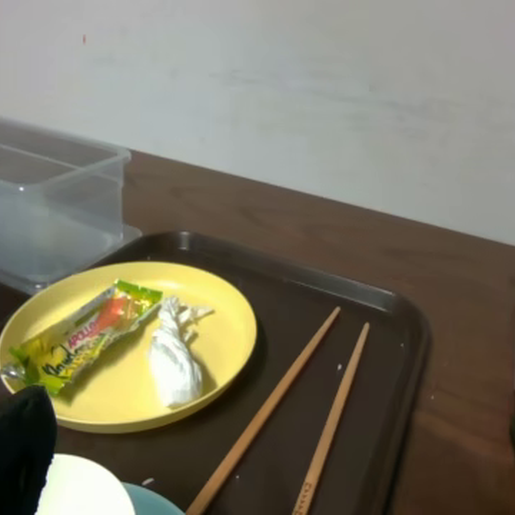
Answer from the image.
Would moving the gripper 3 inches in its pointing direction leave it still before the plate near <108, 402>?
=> Yes.
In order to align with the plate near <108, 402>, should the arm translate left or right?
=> Going by the photo, left.
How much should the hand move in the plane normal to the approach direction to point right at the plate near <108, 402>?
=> Move the gripper 4.4 inches to the left and 5.7 inches down.
